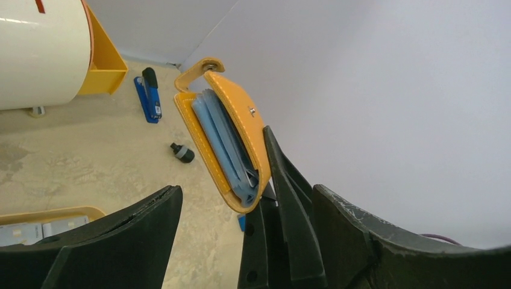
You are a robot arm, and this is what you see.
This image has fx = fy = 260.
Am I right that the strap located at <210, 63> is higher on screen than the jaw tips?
Yes.
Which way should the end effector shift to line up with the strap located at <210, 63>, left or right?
Left, no doubt.
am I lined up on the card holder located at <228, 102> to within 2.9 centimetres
No.
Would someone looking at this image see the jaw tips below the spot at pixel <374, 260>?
No.
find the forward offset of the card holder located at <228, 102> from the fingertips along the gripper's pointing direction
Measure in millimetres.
I'd say 21 millimetres.
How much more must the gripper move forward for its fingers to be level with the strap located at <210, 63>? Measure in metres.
0.072 metres forward.
